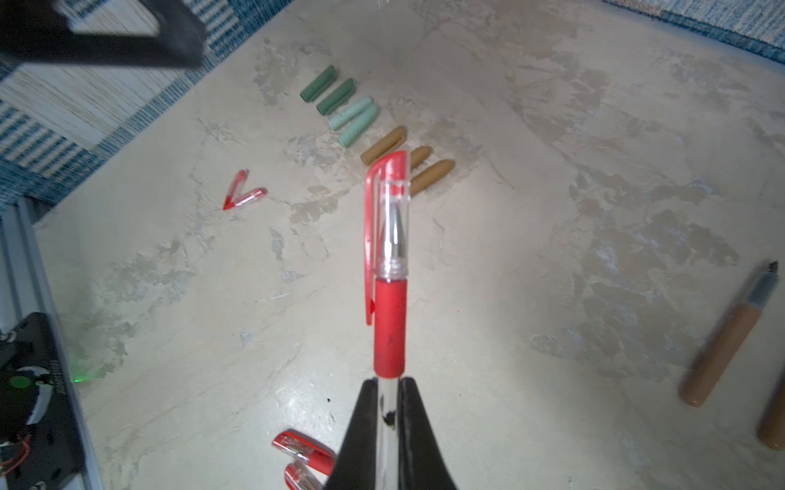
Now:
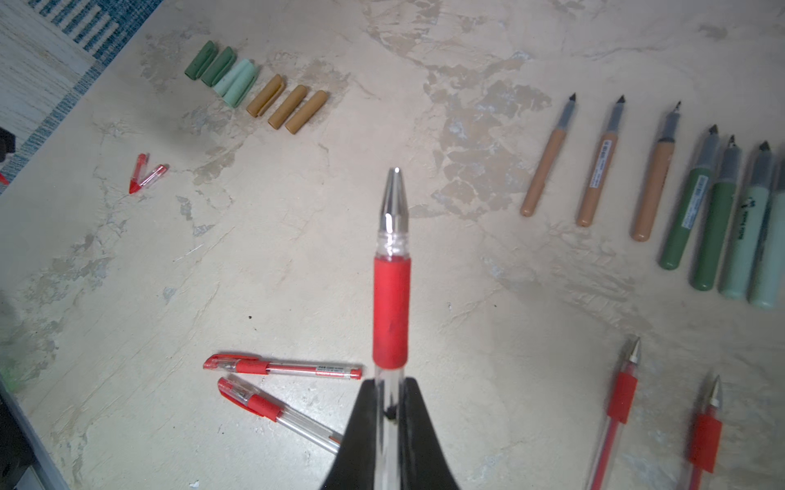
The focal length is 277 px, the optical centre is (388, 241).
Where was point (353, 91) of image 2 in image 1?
[482, 169]
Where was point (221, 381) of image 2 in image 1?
[288, 468]
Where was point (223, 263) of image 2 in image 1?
[307, 323]
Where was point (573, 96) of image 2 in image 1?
[773, 264]
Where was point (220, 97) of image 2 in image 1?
[331, 130]
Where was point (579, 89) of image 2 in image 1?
[780, 257]
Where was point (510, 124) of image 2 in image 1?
[677, 271]
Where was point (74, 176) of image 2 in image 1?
[171, 170]
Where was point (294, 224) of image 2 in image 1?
hidden
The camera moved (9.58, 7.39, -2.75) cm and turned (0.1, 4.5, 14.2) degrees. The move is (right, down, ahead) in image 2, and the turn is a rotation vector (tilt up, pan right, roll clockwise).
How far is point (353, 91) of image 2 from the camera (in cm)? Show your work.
Match in image 1: (482, 169)
Lens distortion: small, but non-square pixels can throw off triangulation
Depth by eye ≈ 32.1 cm
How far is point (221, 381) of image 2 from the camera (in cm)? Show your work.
Match in image 1: (288, 468)
Lens distortion: small, but non-square pixels can throw off triangulation
Depth by eye ≈ 24.7 cm
